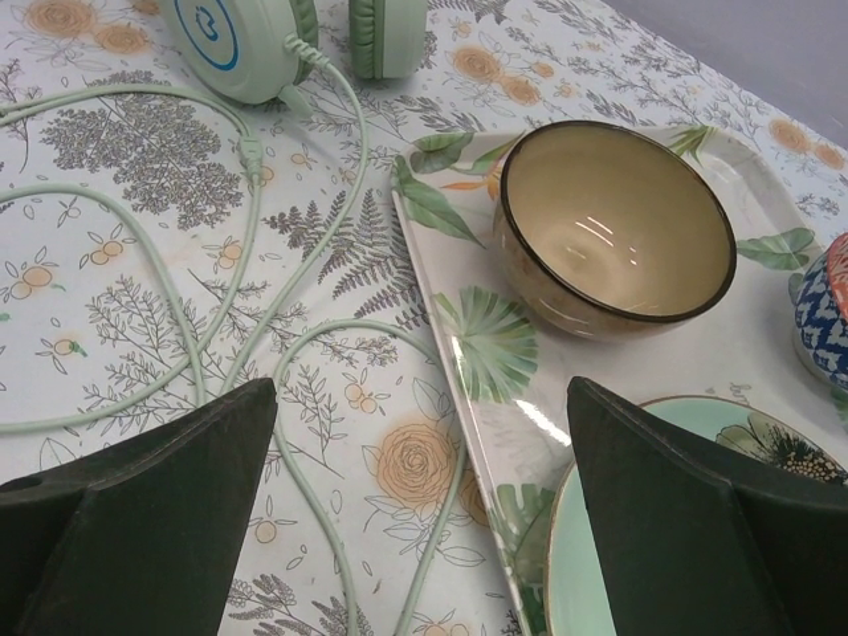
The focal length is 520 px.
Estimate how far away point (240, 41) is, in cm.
28.6
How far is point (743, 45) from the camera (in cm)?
47.5
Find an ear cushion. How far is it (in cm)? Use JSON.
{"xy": [310, 36], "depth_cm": 29.3}
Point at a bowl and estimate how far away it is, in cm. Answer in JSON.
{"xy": [616, 244], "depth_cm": 31.9}
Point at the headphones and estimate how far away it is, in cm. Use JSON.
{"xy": [231, 40], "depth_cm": 28.9}
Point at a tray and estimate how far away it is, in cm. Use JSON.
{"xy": [734, 354], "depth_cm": 32.6}
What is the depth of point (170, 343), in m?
0.260
